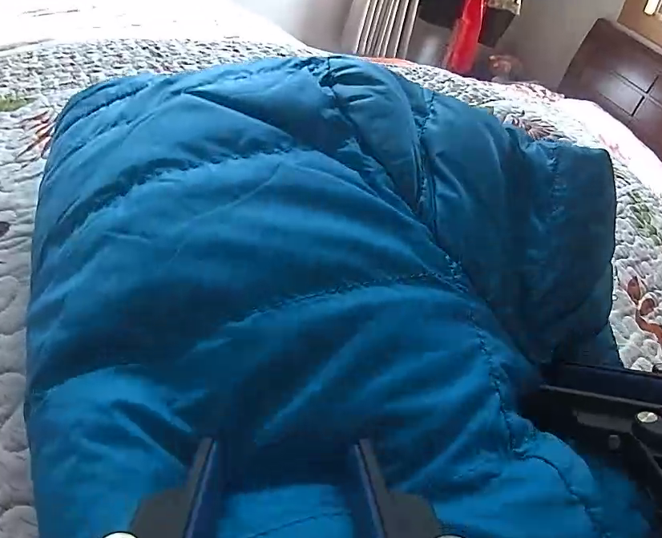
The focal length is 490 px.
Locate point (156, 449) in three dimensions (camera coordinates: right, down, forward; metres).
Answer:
(-0.043, 0.045, 0.112)

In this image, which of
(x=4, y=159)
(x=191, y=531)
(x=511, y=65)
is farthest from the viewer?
(x=511, y=65)

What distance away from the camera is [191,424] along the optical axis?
0.391 feet

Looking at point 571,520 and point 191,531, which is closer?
point 191,531

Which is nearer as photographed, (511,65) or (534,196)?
(534,196)

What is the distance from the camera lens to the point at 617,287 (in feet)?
1.194

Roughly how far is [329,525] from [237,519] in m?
0.022

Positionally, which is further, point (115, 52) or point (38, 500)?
point (115, 52)

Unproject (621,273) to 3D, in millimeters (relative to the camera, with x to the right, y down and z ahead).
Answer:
(315, -5, 469)

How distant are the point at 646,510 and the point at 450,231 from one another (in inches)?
4.60

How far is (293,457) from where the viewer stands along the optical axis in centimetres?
12.0

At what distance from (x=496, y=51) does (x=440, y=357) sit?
2.788 meters

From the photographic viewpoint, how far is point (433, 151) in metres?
0.192

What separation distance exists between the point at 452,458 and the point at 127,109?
0.682ft

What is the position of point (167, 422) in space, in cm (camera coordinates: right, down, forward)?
(-4.2, 3.9, 11.7)

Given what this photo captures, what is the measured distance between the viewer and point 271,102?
0.193 m

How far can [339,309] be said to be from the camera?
0.139 meters

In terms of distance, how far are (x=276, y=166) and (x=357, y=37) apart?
2146 mm

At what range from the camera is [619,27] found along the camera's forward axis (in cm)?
203.8

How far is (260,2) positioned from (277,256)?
2.103 m

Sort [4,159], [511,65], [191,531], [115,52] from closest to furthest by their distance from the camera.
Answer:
[191,531] < [4,159] < [115,52] < [511,65]

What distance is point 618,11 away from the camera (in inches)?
80.41

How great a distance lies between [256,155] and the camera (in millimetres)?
174
